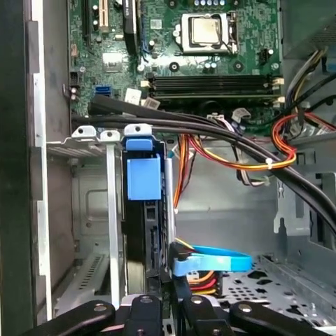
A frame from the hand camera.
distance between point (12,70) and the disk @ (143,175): 9.8 centimeters
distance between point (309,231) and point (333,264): 3.9 centimeters
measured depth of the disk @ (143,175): 17.4 centimeters
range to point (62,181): 27.9 centimeters
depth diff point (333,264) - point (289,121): -5.7 centimeters
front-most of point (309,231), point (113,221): Point (113,221)
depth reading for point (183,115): 25.9 centimeters
